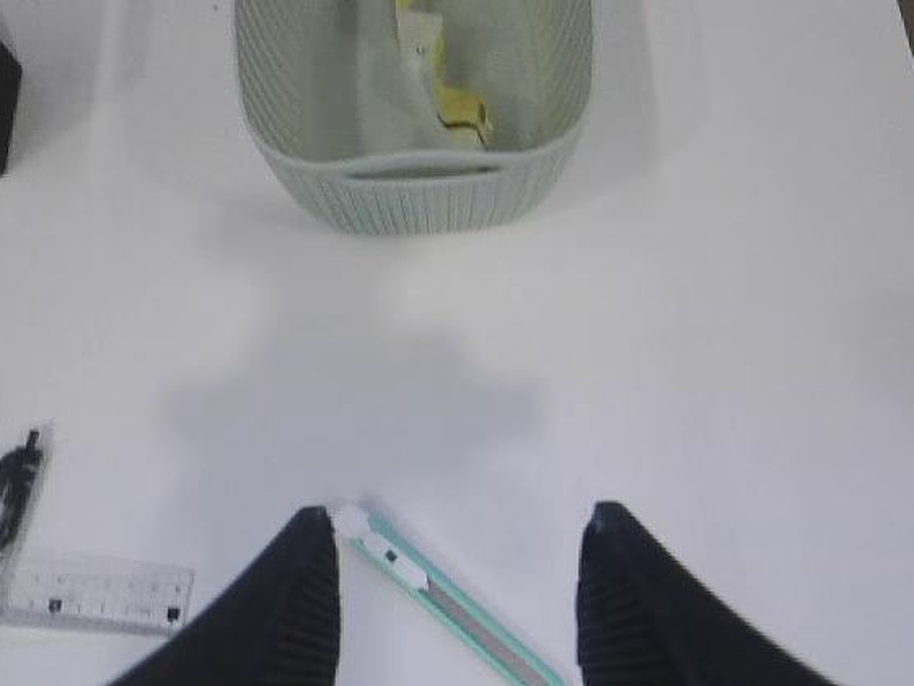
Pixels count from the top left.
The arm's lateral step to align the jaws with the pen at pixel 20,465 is 19.4 cm to the left.
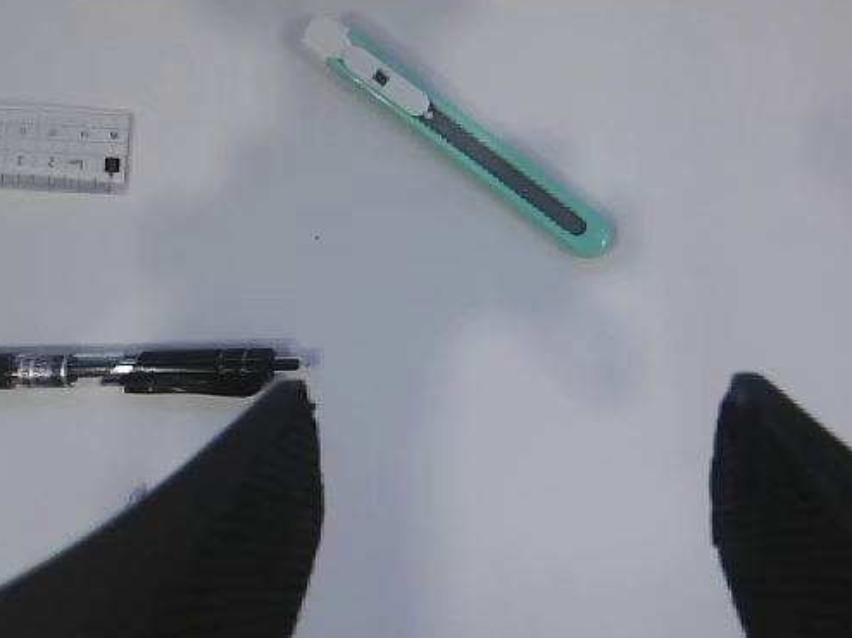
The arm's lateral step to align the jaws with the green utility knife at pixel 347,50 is 5.3 cm to the left.
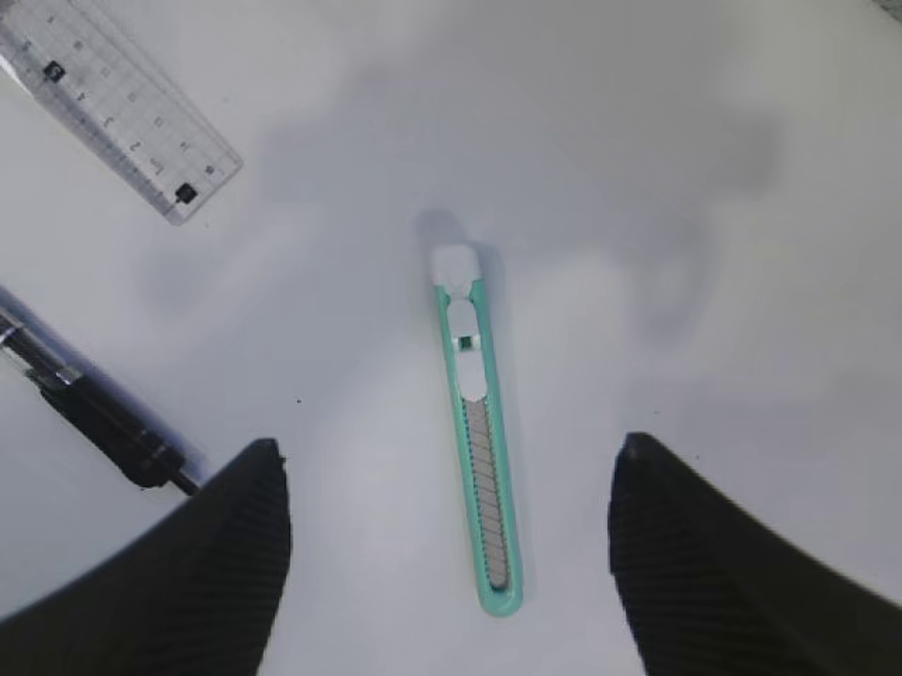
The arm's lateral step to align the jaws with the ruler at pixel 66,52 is 11.2 cm to the left.
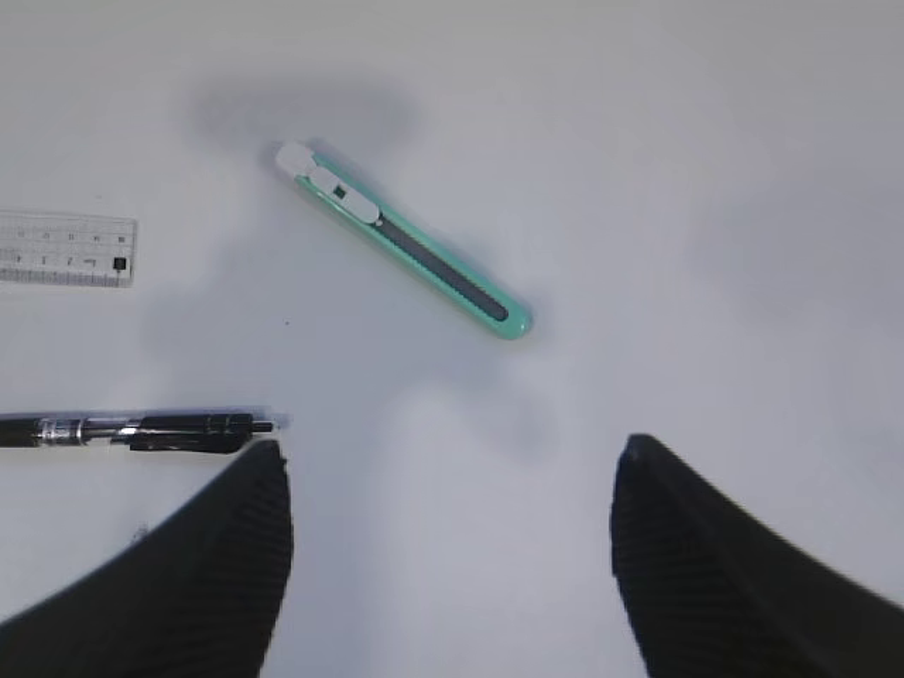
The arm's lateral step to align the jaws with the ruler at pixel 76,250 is 15.5 cm to the left.
